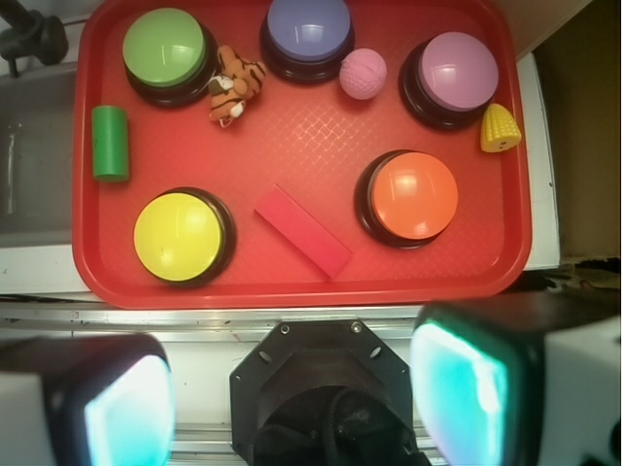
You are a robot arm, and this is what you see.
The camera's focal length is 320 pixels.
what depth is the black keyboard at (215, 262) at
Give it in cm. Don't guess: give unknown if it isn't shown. unknown
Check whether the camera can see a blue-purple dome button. Yes
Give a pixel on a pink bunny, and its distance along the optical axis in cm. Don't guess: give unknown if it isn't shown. unknown
